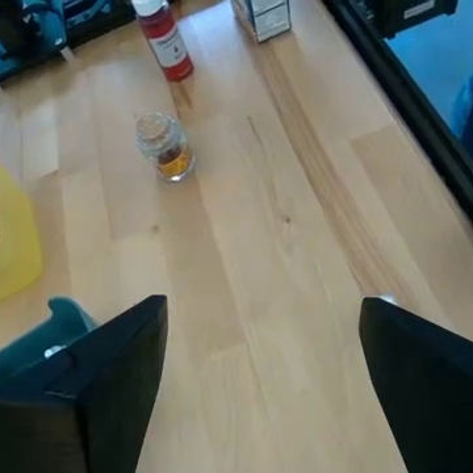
1. Is the yellow tray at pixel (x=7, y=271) within a radius of 610 mm around the gripper fingertips? True or false?
True
